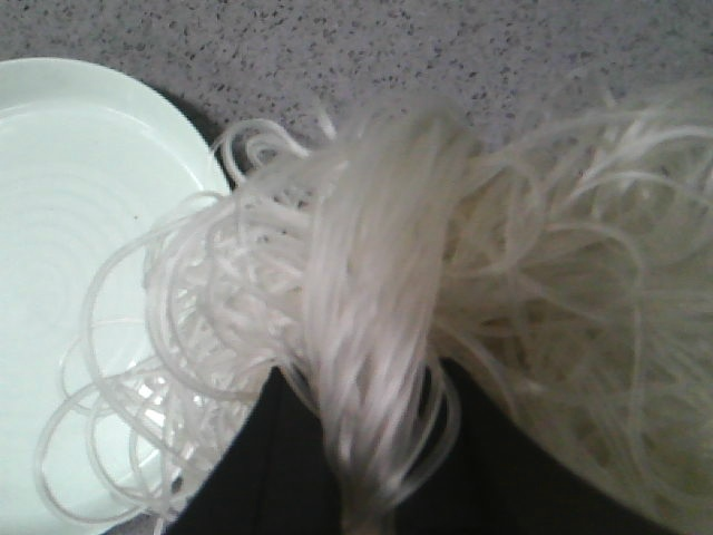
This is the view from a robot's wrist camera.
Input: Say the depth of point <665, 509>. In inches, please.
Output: Around 6.3 in
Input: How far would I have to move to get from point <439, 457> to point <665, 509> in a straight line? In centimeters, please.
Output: Around 11.8 cm
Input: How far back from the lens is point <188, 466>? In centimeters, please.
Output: Around 15.2 cm
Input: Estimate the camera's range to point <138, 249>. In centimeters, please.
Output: Around 21.1 cm
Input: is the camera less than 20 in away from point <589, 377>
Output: Yes
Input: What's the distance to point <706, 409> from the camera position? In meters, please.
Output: Around 0.172 m
